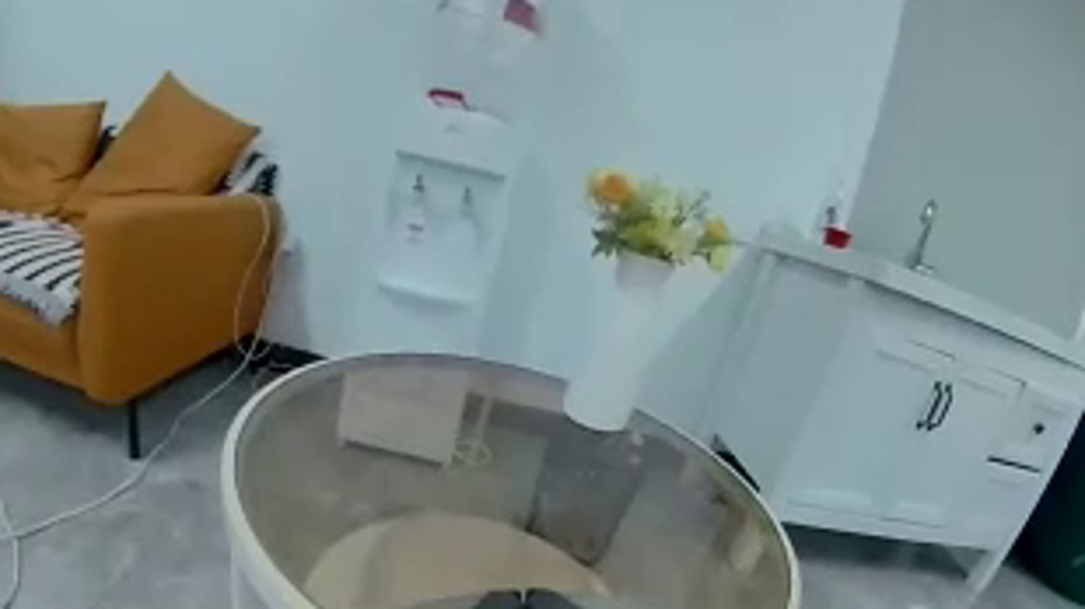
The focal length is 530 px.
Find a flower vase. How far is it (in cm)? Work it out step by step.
Pixel: (614, 376)
Edges: (589, 428), (651, 261)
Size in the image = sqrt((651 - 589)^2 + (428 - 261)^2) = 178 px
Actual size: about 22.8 cm
Distance from the camera = focal length * actual size / size in the image = 530 * 22.8 / 178 = 67.9 cm
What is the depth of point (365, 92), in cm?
132.3
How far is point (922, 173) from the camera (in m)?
1.40
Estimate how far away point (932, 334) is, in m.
0.99
